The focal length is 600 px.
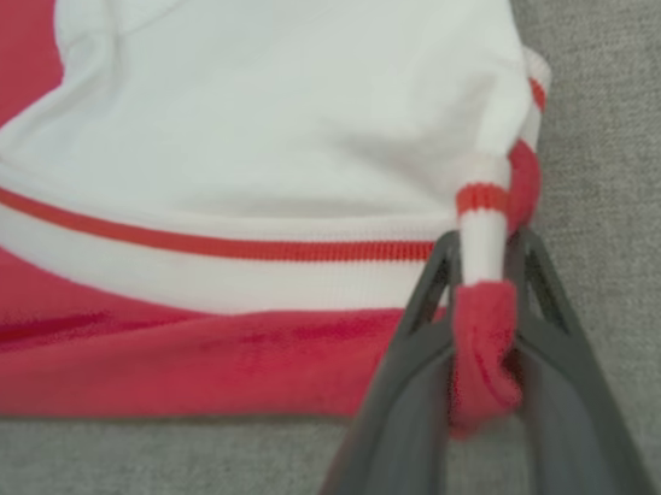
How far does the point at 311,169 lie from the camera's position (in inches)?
4.59

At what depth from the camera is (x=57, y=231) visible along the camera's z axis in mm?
145

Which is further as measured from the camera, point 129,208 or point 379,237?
point 129,208

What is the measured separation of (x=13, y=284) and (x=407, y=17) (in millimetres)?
106

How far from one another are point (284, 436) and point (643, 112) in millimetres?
95

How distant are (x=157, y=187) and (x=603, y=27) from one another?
103 mm

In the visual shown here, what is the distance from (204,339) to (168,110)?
0.053 meters

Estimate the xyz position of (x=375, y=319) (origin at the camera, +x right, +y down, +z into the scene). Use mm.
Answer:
(8, 13, 110)

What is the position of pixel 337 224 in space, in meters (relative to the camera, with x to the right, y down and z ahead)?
(0.002, -0.004, 0.115)

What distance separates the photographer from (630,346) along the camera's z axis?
96 millimetres

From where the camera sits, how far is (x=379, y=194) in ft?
0.361

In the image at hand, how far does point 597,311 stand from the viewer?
10.0cm

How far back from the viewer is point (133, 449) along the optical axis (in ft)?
0.444

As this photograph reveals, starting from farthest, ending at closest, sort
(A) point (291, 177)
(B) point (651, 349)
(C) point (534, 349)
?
(A) point (291, 177)
(B) point (651, 349)
(C) point (534, 349)

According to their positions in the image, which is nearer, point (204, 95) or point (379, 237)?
point (379, 237)

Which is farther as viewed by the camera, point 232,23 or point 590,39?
point 232,23

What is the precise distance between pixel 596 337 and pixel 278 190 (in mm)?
65

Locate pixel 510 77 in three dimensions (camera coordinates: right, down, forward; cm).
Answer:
(3.0, -2.9, 9.5)

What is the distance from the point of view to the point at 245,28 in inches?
5.46

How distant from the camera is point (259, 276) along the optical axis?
0.121 m

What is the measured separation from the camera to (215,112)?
0.135 metres

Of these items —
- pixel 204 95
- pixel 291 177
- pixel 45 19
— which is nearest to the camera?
pixel 291 177

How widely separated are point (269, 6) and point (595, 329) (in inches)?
3.87
